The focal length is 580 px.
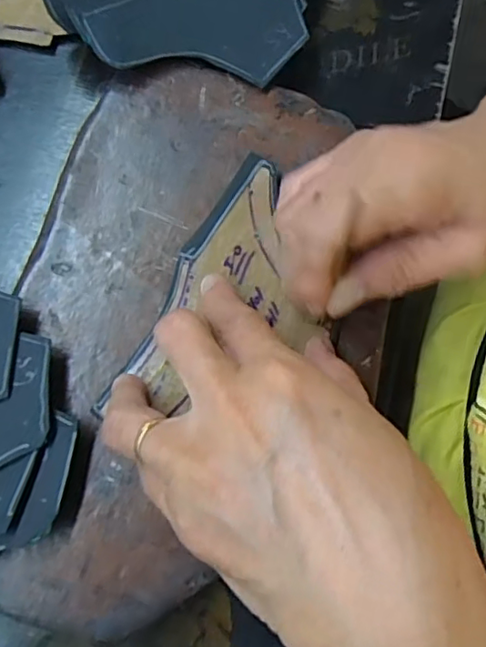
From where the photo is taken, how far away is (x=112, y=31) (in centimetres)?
28.8

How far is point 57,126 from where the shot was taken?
31.2 centimetres

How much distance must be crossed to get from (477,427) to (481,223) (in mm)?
95

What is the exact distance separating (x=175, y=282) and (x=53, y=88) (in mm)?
144

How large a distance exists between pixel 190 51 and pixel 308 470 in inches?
8.92

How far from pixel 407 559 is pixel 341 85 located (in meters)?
0.256

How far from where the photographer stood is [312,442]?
18.3 cm

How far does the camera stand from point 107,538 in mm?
254

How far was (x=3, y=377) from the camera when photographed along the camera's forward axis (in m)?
0.249

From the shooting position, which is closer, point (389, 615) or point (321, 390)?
point (389, 615)

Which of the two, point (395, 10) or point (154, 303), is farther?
point (395, 10)

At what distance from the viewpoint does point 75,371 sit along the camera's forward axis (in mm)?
268

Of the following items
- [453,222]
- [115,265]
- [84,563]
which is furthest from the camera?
[115,265]

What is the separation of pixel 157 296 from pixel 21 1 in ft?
0.676

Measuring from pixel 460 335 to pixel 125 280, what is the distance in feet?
0.585

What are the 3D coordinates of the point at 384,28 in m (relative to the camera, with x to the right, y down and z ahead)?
(0.085, -0.177, 0.333)

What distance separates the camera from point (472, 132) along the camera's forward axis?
22.8 cm

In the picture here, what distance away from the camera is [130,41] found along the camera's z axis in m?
0.289

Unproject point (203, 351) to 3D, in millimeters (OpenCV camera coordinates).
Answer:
(-14, 9, 206)

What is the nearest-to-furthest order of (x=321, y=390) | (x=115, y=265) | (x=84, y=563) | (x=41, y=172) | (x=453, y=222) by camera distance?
1. (x=321, y=390)
2. (x=453, y=222)
3. (x=84, y=563)
4. (x=115, y=265)
5. (x=41, y=172)

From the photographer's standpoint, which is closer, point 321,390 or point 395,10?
point 321,390

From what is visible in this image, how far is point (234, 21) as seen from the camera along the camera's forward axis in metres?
0.299

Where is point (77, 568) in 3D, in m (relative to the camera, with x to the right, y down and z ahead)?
(-0.069, 0.100, 0.251)
